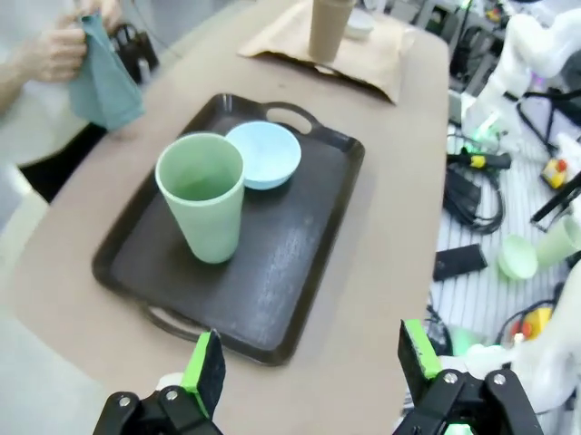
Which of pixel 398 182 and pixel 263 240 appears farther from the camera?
pixel 398 182

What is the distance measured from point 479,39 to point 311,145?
2341mm

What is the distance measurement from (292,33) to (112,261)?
2.194ft

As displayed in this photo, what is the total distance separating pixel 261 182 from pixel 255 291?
14.4 cm

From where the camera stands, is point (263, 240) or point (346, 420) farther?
point (263, 240)

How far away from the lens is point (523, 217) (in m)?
0.741

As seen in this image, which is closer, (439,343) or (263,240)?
(263,240)

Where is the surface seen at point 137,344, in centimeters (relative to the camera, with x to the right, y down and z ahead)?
(-19.0, 15.2, 36.2)

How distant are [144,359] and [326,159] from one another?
0.407 meters

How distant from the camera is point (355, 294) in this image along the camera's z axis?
1.423 ft

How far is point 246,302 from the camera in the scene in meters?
0.407

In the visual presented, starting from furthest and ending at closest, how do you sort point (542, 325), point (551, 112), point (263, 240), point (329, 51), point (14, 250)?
point (551, 112)
point (14, 250)
point (329, 51)
point (542, 325)
point (263, 240)

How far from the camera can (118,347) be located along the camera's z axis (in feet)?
1.166

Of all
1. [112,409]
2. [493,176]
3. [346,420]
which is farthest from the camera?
[493,176]

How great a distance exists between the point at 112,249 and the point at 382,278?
1.243ft

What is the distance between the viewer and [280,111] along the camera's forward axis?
590 mm

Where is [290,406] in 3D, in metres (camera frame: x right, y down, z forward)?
(0.001, 0.219, 0.351)

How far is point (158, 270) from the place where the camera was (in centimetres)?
41.2

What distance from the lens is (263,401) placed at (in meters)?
0.351

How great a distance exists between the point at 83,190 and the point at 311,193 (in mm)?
367

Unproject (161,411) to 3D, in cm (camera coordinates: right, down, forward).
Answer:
(-3.9, 5.8, 8.4)

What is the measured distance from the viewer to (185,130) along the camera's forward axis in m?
0.506

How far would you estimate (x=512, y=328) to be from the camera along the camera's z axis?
56.0cm
